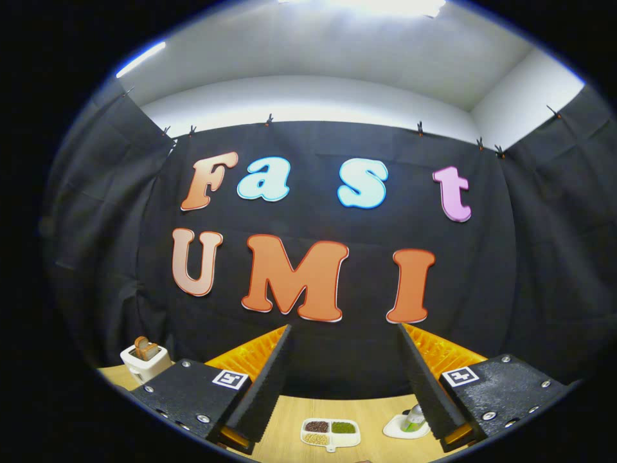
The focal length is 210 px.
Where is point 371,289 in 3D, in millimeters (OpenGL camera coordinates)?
(198, -211, -627)

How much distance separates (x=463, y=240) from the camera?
2.047ft

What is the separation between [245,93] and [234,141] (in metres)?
1.657

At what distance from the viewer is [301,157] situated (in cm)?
83.0

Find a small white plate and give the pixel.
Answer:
(402, 429)

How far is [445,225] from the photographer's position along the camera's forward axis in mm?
653

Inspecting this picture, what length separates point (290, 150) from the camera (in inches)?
33.66

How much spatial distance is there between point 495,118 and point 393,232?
2285 millimetres

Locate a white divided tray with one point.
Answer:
(330, 433)

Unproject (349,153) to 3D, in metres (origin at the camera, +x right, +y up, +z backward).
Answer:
(0.155, 0.370, -0.800)

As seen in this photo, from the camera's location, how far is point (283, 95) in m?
1.801

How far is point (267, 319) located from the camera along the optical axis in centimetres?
65.1

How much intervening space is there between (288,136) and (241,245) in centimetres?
59.8

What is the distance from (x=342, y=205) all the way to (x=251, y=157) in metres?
0.501

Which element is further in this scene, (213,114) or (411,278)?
(213,114)

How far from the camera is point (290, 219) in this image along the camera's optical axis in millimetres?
750

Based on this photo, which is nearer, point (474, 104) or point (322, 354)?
point (322, 354)

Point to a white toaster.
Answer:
(144,360)

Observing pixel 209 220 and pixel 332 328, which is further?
pixel 209 220

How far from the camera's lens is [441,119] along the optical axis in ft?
5.304
